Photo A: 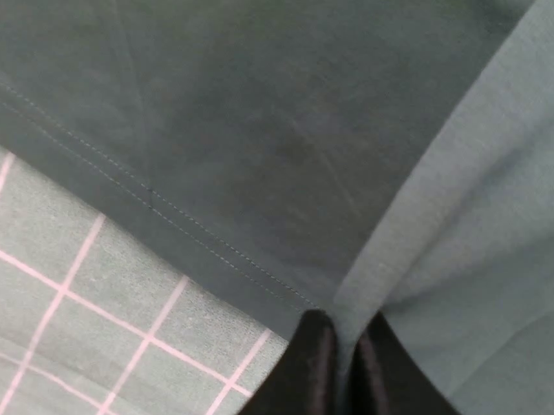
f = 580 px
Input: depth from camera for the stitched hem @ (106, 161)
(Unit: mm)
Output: 221 mm.
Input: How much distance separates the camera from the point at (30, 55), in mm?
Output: 211 mm.
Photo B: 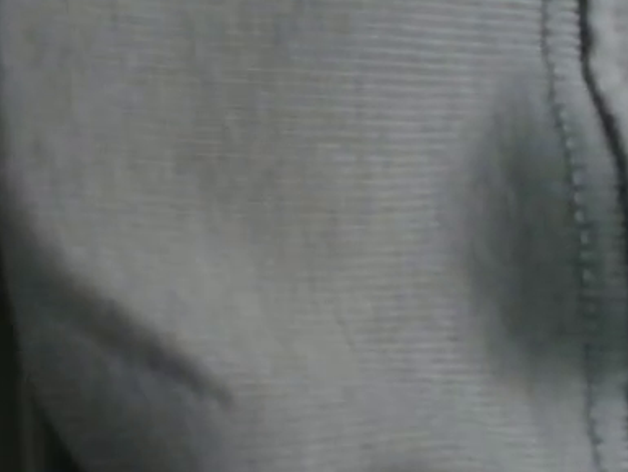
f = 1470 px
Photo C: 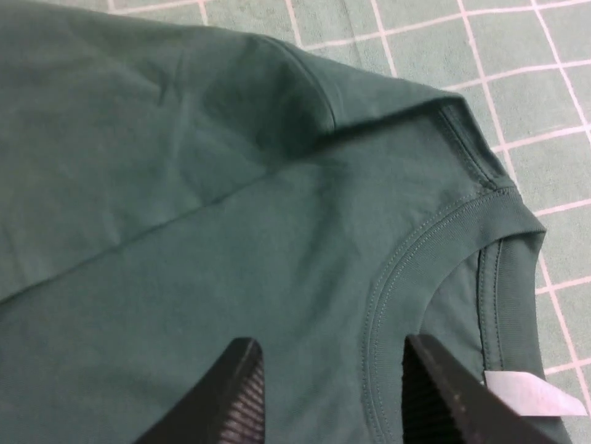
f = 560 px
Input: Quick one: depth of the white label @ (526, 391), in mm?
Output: 266 mm.
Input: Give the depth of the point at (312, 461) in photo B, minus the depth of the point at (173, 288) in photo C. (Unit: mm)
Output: -165 mm.
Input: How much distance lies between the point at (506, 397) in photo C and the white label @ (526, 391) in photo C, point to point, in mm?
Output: 10 mm.
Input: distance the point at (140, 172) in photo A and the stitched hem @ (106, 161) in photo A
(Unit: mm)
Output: 13 mm.
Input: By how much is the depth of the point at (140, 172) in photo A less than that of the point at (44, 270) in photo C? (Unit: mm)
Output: 56 mm.
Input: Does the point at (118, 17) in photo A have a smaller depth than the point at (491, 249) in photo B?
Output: No.
